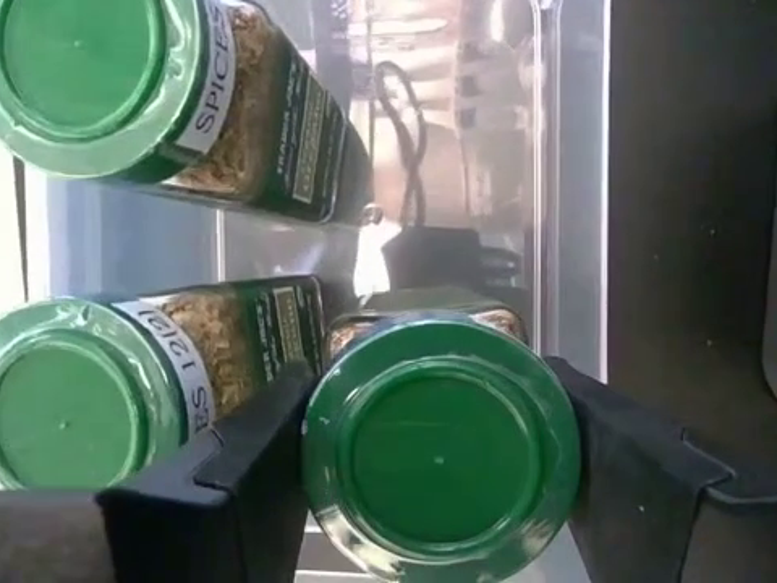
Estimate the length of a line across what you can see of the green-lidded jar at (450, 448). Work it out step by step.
Real span ≈ 4.2 cm
Endpoints: (300, 448), (580, 448)
Span in pixels = 580 − 300 = 280 px
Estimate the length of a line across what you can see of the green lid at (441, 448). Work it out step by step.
Real span ≈ 4.2 cm
Endpoints: (301, 448), (580, 448)
Span in pixels = 580 − 301 = 279 px
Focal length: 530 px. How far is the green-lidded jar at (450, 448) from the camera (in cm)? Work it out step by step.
Distance = focal length × real span ÷ span in pixels = 530 × 4.2 ÷ 280 = 8.0 cm
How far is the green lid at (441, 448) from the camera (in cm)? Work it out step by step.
Distance = focal length × real span ÷ span in pixels = 530 × 4.2 ÷ 279 = 8.0 cm
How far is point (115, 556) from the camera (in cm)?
3.6
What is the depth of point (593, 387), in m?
0.089
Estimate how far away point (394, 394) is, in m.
0.076
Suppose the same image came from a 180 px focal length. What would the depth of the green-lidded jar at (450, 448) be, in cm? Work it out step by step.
Distance = focal length × real span ÷ span in pixels = 180 × 4.2 ÷ 280 = 2.7 cm
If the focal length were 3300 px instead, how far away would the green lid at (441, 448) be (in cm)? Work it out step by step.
Distance = focal length × real span ÷ span in pixels = 3300 × 4.2 ÷ 279 = 49.7 cm
